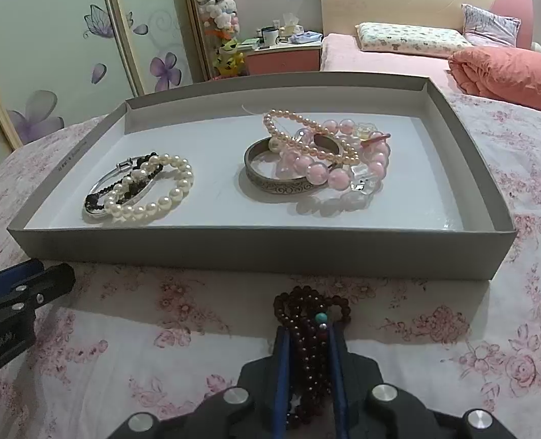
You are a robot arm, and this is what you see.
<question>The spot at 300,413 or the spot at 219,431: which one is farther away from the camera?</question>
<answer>spot at 300,413</answer>
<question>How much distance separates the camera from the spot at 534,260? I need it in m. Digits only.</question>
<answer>0.127</answer>
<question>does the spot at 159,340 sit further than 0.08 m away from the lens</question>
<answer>Yes</answer>
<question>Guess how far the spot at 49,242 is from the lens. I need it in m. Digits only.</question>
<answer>0.171</answer>
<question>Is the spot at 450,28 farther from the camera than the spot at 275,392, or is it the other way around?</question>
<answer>spot at 450,28</answer>
